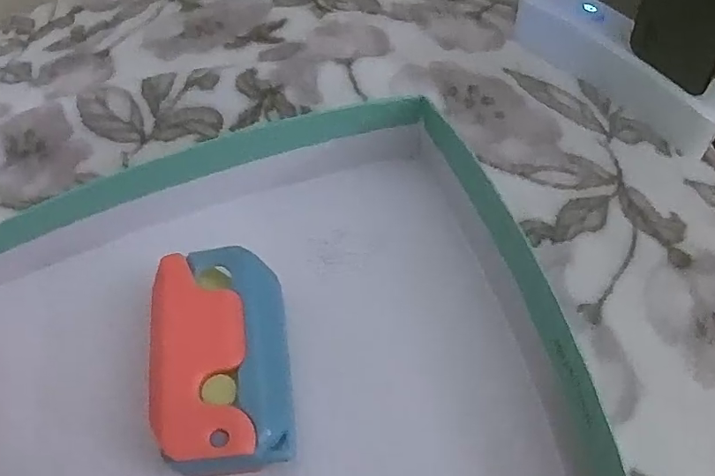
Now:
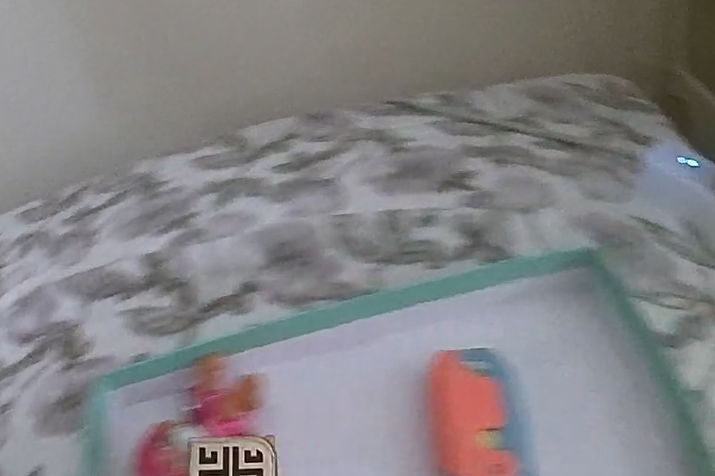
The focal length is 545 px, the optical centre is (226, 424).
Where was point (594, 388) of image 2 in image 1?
[418, 299]
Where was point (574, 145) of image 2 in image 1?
out of view
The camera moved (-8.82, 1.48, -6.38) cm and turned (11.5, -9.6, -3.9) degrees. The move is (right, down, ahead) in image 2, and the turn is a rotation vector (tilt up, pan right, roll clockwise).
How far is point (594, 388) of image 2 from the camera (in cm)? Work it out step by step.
In image 1: (418, 299)
Lens distortion: too large to triangulate
Depth ≈ 22.1 cm
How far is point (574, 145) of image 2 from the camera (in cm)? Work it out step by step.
In image 1: out of view, so can't triangulate
Depth ≈ 30.7 cm
